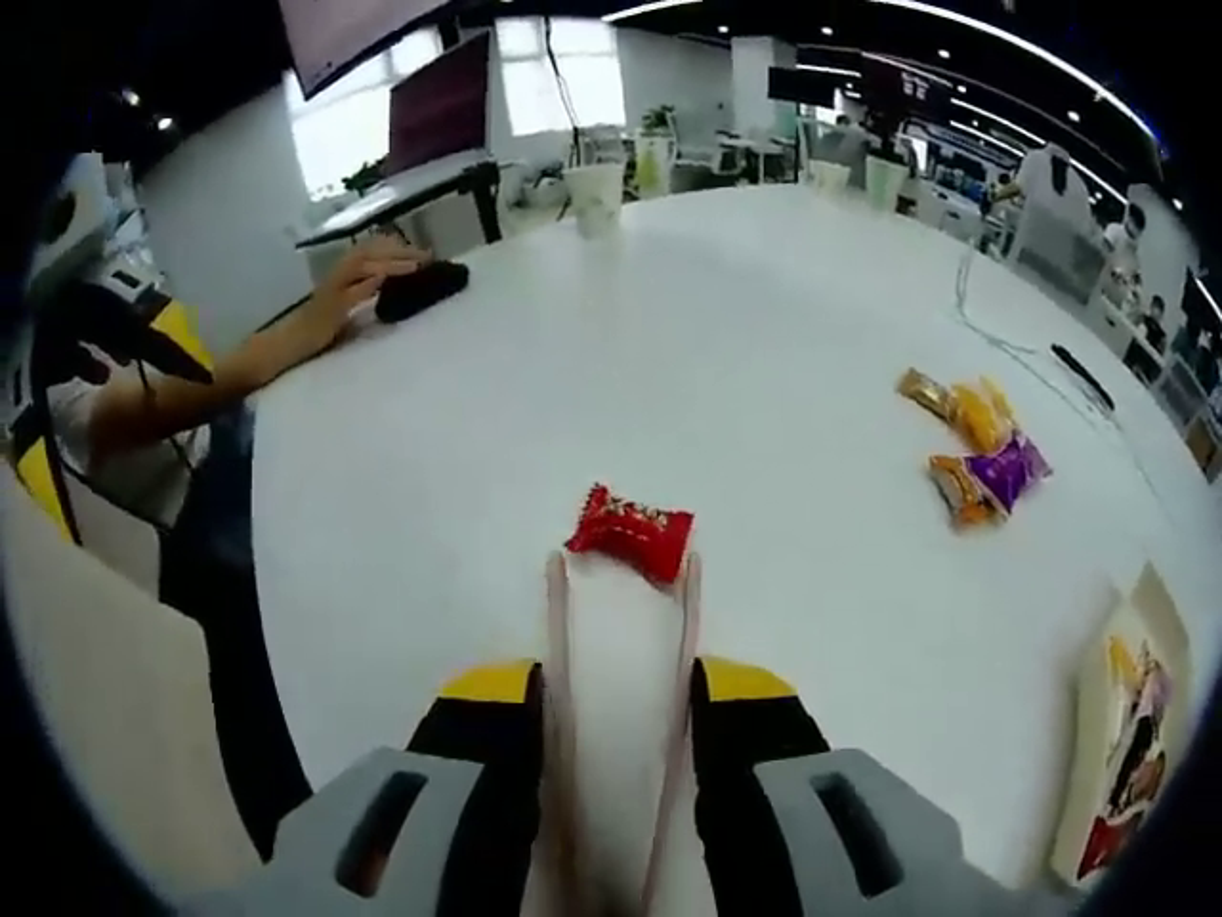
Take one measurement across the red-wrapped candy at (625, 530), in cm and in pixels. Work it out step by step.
Actual size ~ 4.2 cm
Edge pixels: (581, 513), (684, 554)
Size in the image = sqrt((684 - 581)**2 + (554 - 513)**2) = 111 px
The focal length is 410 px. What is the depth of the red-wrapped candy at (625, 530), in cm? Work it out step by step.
Distance = focal length * actual size / size in the image = 410 * 4.2 / 111 = 15.5 cm
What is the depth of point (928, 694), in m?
0.100
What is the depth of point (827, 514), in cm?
15.6
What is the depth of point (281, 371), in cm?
30.4
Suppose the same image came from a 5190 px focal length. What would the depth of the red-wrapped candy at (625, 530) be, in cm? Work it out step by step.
Distance = focal length * actual size / size in the image = 5190 * 4.2 / 111 = 196.4 cm
